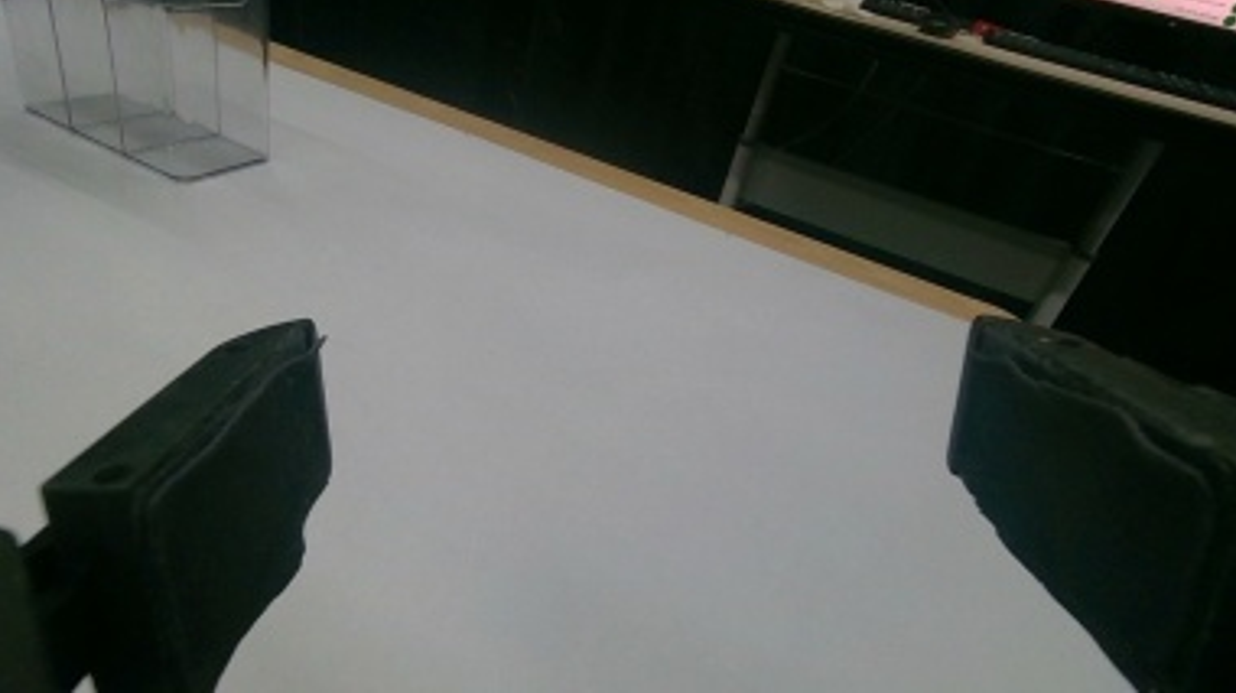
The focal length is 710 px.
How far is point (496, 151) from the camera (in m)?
0.488
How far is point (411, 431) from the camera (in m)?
0.240
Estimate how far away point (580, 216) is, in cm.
42.4
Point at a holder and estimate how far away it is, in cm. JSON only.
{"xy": [134, 60], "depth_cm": 32.9}
